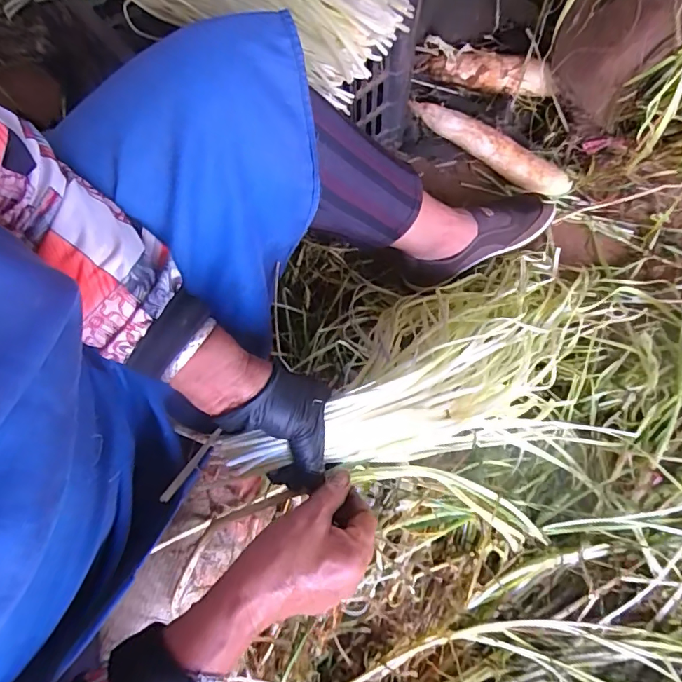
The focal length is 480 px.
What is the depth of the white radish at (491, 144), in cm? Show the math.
Endpoints: (412, 101), (567, 194)
Real size: about 29.0 cm
Apparent size = sqrt((567 - 412)^2 + (194 - 101)^2) = 181 px
Depth = focal length * real size / apparent size = 480 * 29.0 / 181 = 76.9 cm
